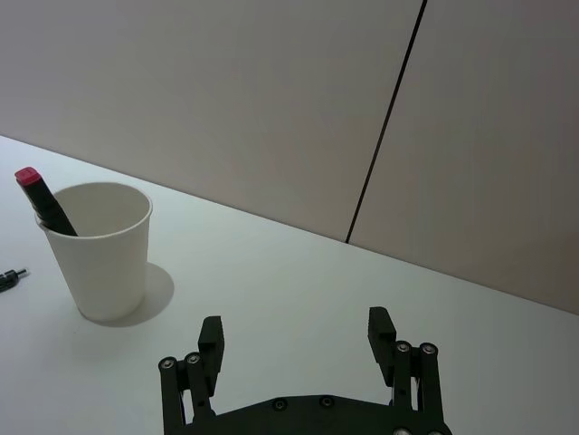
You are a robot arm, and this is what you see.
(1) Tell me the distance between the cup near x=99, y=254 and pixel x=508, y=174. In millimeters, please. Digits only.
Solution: 421
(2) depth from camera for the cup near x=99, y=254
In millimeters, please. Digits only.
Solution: 281
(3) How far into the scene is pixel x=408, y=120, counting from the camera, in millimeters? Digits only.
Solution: 402
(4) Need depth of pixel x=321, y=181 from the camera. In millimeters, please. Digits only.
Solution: 475
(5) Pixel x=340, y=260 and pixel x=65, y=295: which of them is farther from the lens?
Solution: pixel x=340, y=260
